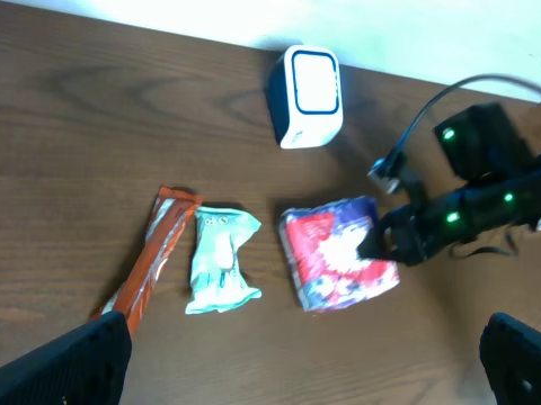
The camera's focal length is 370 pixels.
**Suppose the gripper grabbed at its current spot and missed the packet near <228, 226>; from the camera's view, was the miss to the left or right of the packet near <228, 226>?**
right

**If the packet near <228, 226> were moved halfway toward the bar wrapper near <340, 279>, would it then be right of the bar wrapper near <340, 279> in the camera's view?**
no

